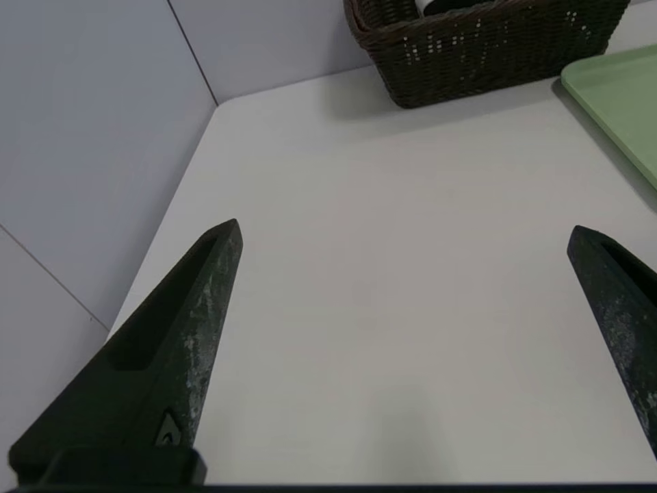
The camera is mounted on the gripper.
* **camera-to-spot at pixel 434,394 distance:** 9 inches
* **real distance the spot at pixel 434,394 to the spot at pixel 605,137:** 11 inches
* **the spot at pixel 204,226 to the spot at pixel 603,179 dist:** 14 inches
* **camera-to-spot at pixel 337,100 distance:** 22 inches
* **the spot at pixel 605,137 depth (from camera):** 14 inches
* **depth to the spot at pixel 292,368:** 11 inches
